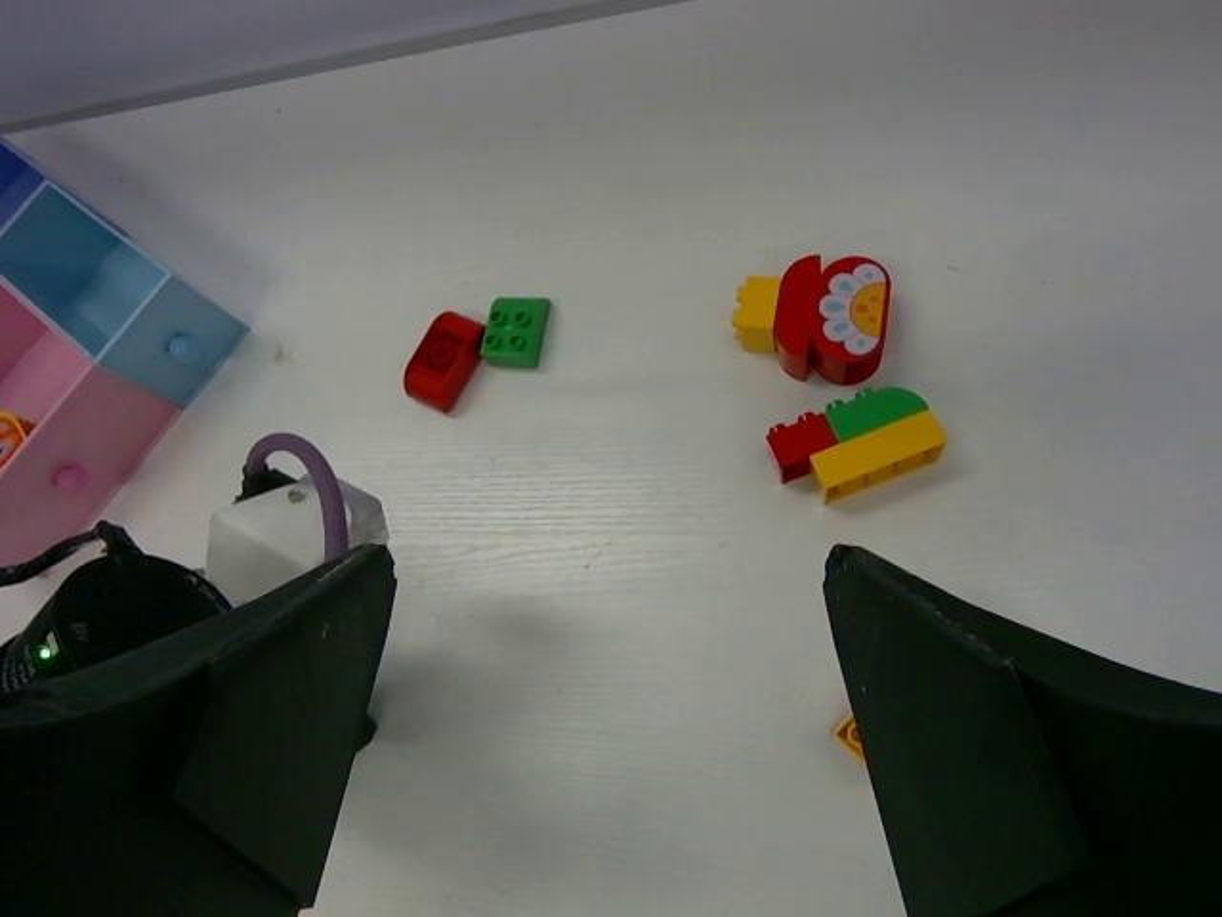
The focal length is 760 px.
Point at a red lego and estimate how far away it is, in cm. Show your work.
Location: (445, 360)
Opposite edges: (421, 402), (468, 317)
Size in pixels = sqrt((468 - 421)^2 + (402 - 317)^2) = 97 px
True size ≈ 6.1 cm
Depth = focal length * true size / size in pixels = 760 * 6.1 / 97 = 47.8 cm
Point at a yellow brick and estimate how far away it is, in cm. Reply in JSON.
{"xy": [757, 314], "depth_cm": 41.0}
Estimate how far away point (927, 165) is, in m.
0.447
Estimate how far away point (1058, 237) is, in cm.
41.3
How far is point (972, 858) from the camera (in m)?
0.088
